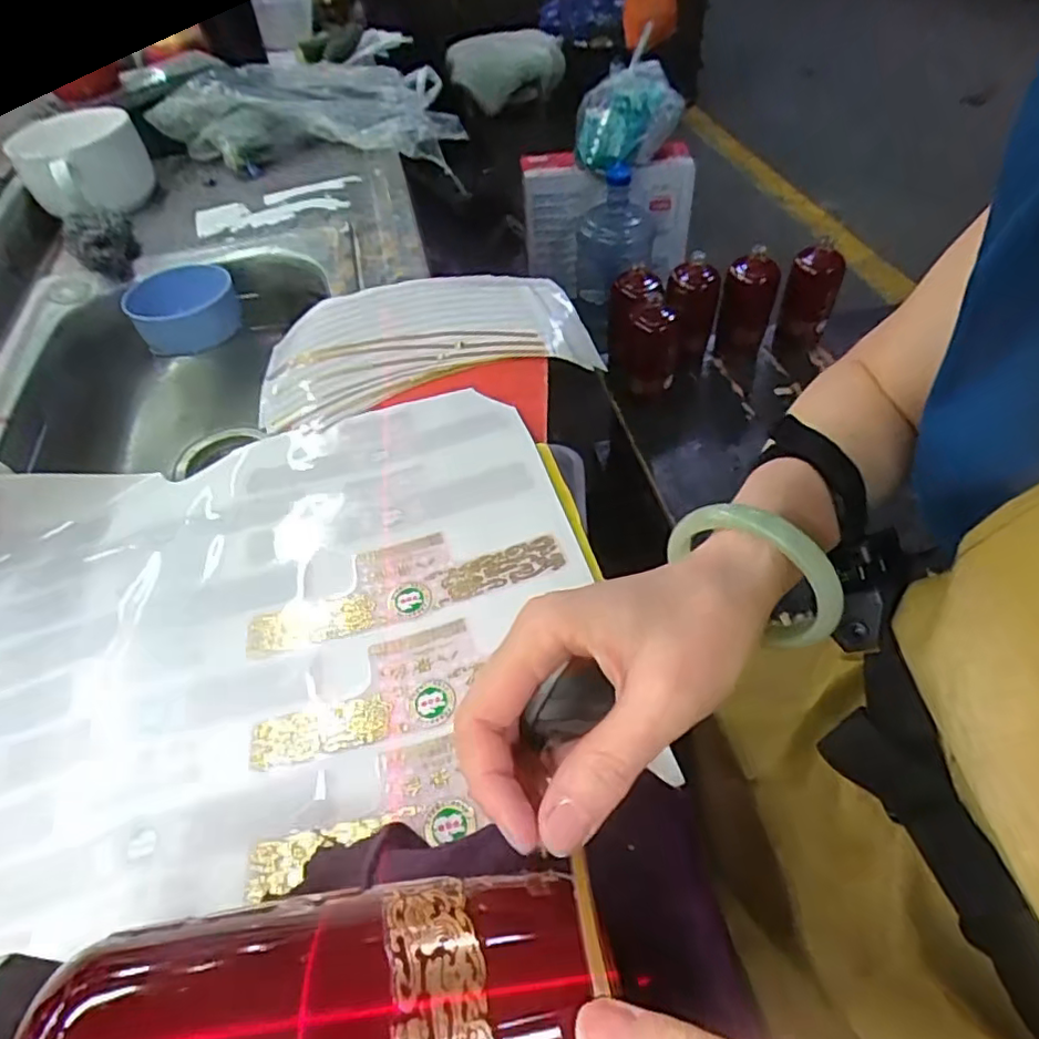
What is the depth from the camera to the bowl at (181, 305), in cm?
70.2
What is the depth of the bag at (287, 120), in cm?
87.9
